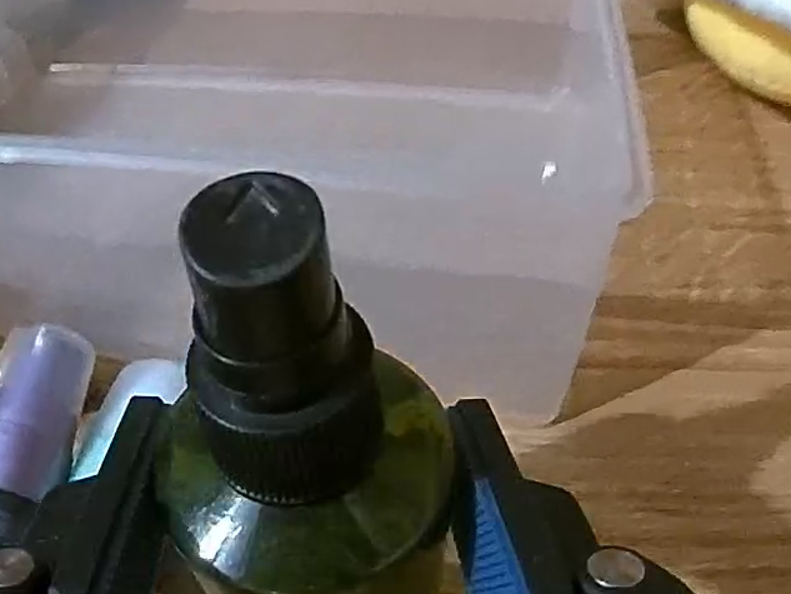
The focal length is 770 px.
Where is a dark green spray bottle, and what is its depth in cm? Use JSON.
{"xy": [305, 470], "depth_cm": 8.5}
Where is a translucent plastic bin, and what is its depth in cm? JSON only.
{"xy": [125, 19], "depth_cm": 31.0}
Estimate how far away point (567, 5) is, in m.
0.260
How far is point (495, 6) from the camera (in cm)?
26.9
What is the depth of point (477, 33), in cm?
28.0
